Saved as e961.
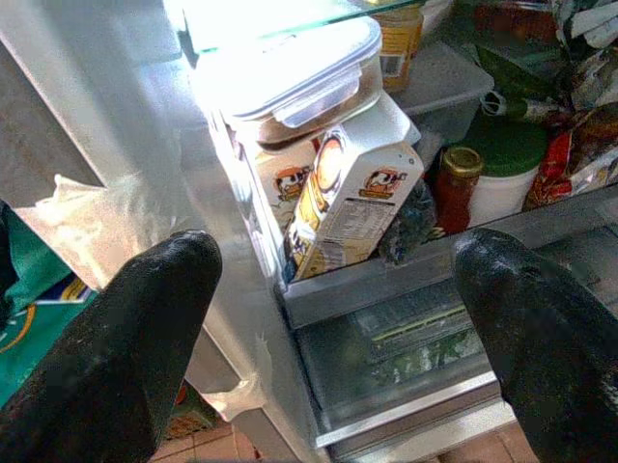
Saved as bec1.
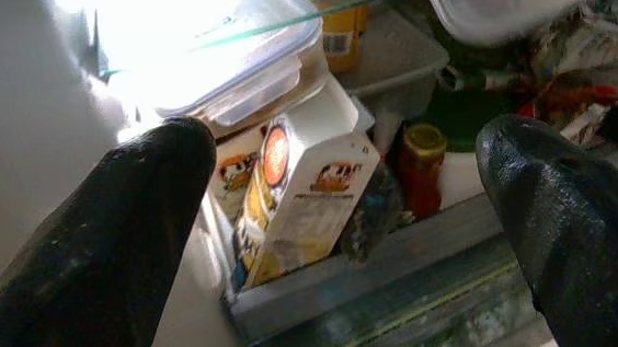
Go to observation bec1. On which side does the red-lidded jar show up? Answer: Right
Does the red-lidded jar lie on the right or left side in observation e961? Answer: Right
